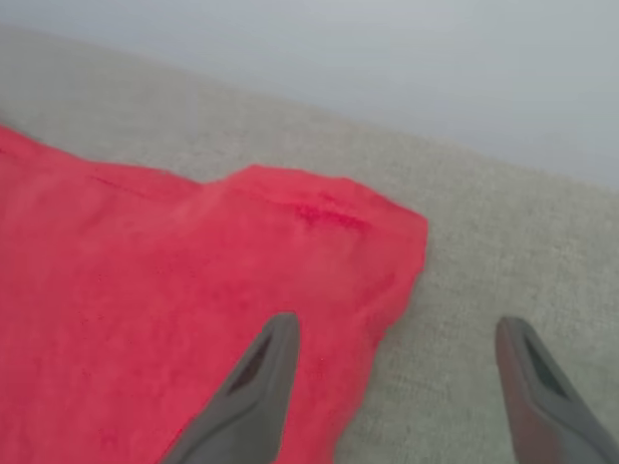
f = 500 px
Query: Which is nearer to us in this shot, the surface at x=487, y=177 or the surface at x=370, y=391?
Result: surface at x=370, y=391
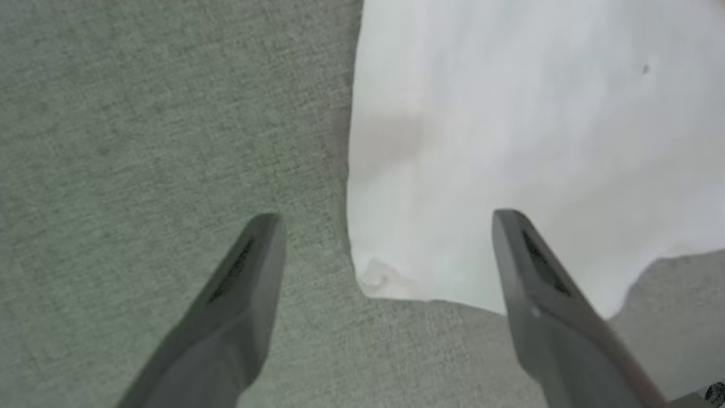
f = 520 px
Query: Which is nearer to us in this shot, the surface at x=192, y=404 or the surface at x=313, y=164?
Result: surface at x=192, y=404
